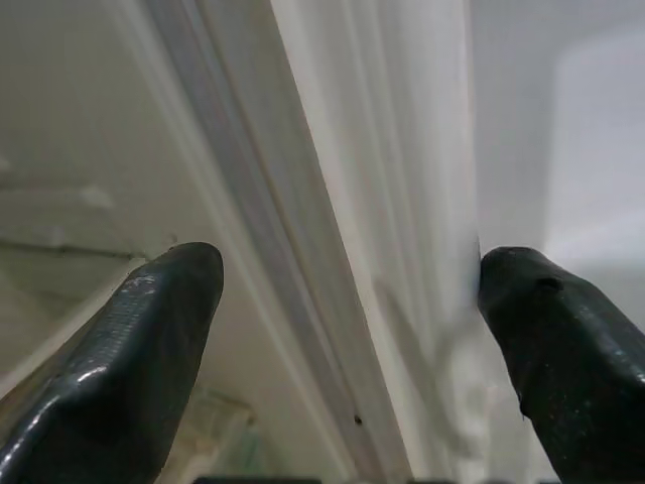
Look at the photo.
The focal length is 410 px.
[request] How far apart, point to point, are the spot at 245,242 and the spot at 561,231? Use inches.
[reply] Just about 6.7 in.
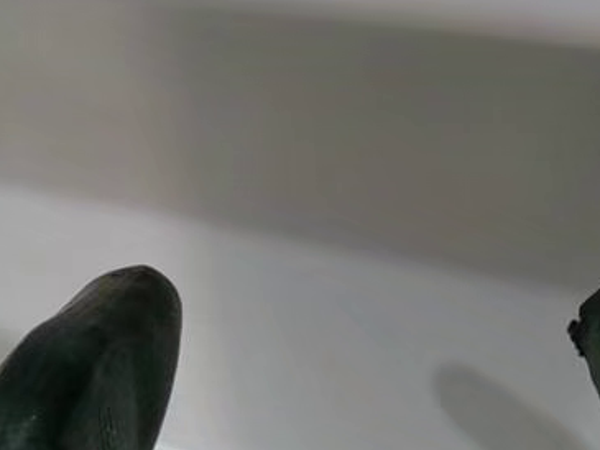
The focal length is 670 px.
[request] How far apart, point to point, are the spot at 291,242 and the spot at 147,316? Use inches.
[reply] Just about 3.6 in.
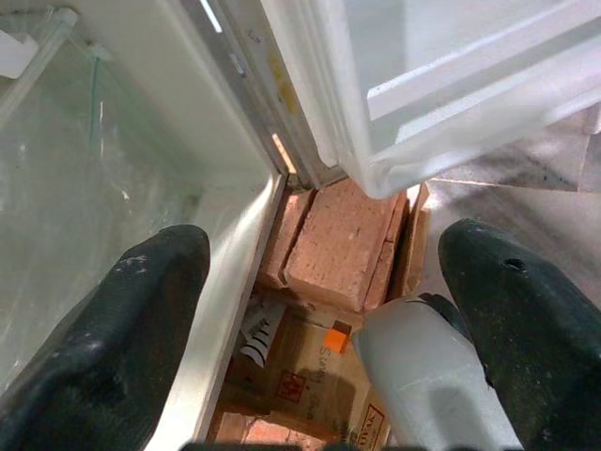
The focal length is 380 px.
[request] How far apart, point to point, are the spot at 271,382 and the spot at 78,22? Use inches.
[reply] Just about 20.3 in.
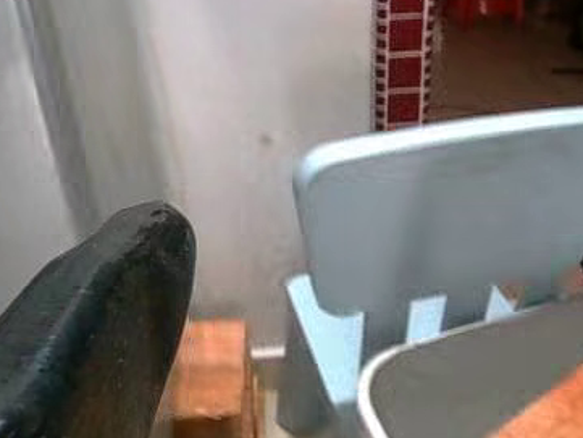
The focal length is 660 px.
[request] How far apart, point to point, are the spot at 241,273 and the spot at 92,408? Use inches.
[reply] Just about 39.6 in.
